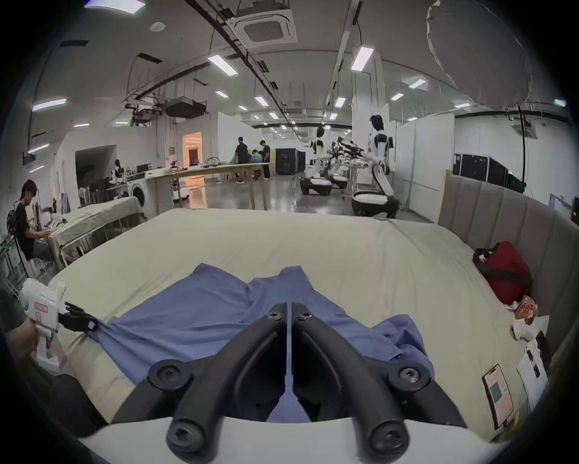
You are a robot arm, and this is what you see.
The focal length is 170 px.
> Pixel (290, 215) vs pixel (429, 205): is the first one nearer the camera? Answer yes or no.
yes
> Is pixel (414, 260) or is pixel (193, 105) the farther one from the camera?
pixel (193, 105)
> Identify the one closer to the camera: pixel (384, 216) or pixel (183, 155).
pixel (384, 216)
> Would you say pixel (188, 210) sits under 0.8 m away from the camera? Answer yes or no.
no
